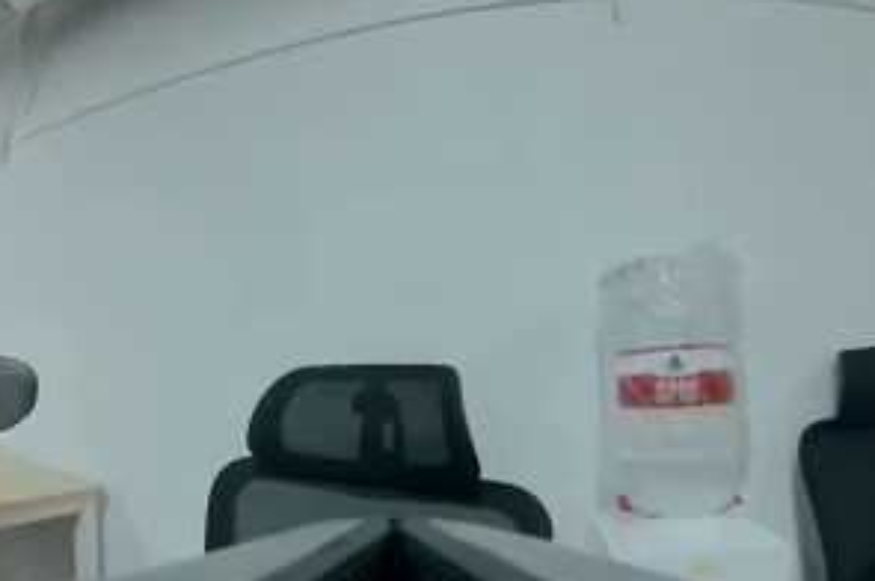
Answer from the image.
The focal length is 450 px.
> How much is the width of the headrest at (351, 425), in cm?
16.7
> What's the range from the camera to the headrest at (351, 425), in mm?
614
